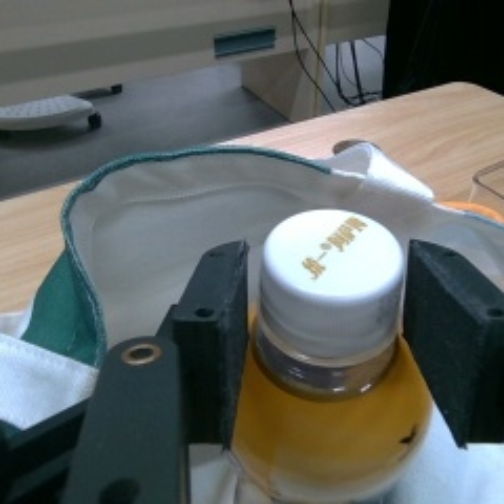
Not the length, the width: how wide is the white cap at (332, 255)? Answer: 2.7 cm
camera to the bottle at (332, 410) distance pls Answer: 9.1 cm
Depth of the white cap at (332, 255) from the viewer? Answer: 9.1 cm
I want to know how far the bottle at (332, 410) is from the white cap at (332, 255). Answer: 3.1 cm
